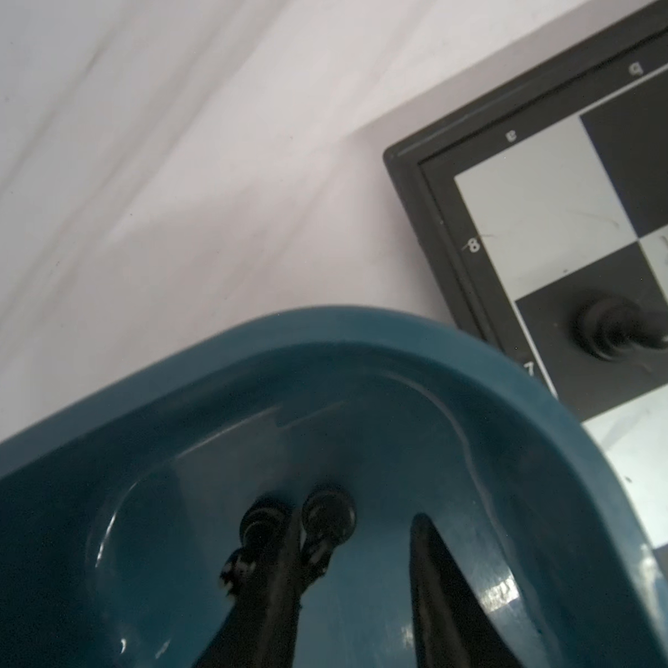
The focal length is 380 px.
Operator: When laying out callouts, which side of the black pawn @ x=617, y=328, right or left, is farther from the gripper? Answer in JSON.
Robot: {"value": "right"}
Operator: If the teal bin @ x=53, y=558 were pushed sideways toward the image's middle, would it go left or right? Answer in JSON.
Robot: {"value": "right"}
